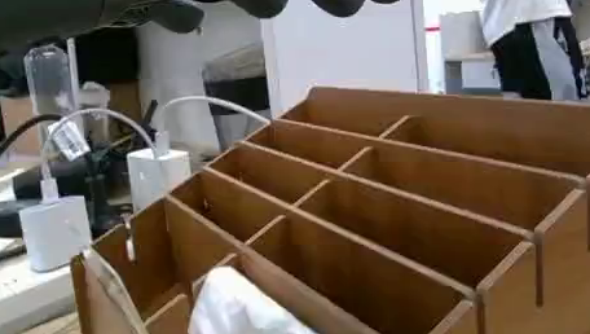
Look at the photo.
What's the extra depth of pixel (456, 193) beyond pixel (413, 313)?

1.5in

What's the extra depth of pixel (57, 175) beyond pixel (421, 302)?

9.6in

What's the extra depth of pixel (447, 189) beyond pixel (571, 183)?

1.8in

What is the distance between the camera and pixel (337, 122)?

11.9in

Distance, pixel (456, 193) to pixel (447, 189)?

0.2in

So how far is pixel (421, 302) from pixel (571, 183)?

2.2in

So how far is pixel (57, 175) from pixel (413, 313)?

12.7in

